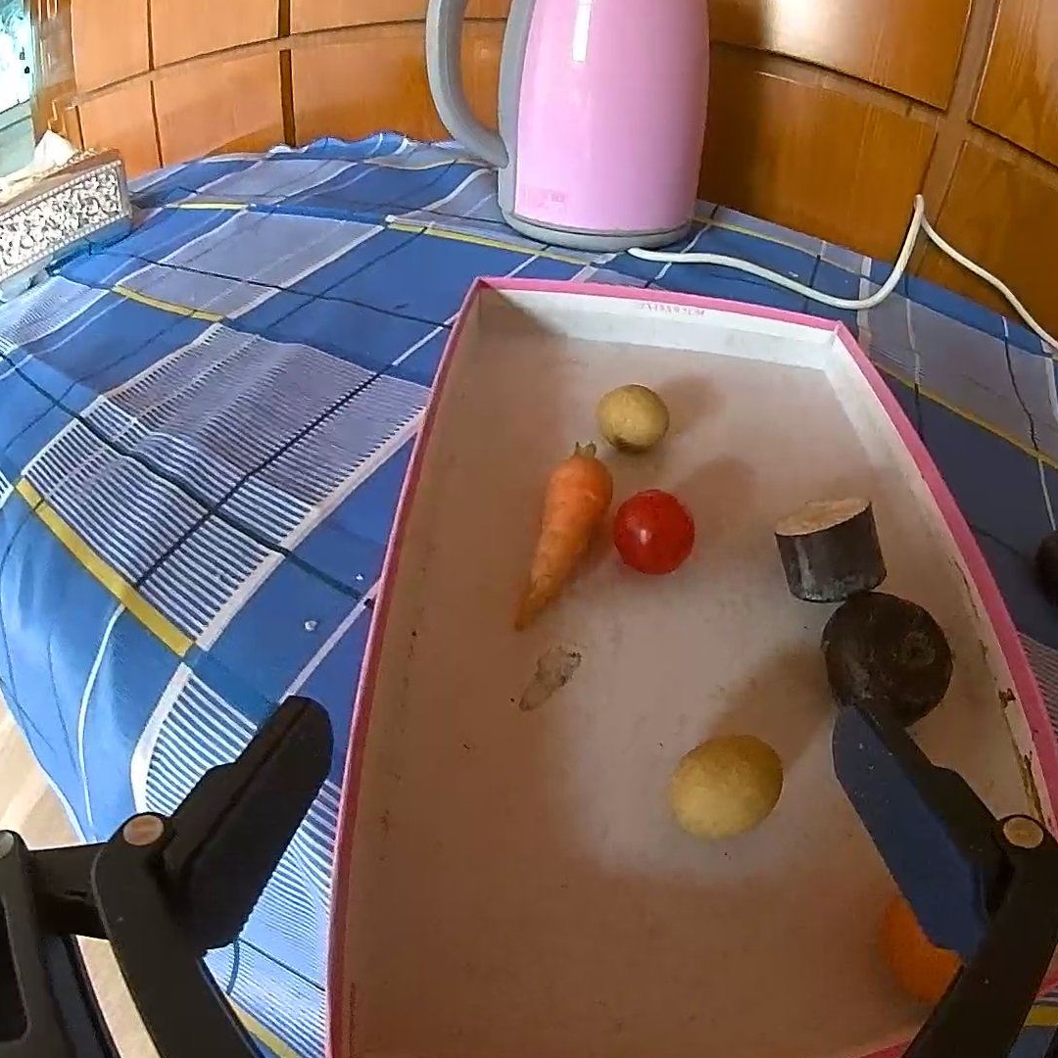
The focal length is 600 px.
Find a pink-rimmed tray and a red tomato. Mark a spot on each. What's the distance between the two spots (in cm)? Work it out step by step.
Pink-rimmed tray: at (430, 468), depth: about 19.4 cm
Red tomato: at (652, 532), depth: about 18.1 cm
Gap across the image: about 7.4 cm
Depth gap = 19.4 - 18.1 = 1.3 cm
Straight-line distance = sqrt(gap across the image^2 + depth gap^2) = sqrt(7.4^2 + 1.3^2) = 7.5 cm
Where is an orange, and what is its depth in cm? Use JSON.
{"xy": [915, 953], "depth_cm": 9.6}
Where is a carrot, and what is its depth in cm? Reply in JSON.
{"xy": [567, 527], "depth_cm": 18.5}
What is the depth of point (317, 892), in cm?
12.5
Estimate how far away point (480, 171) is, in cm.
48.6
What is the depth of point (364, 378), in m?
0.260
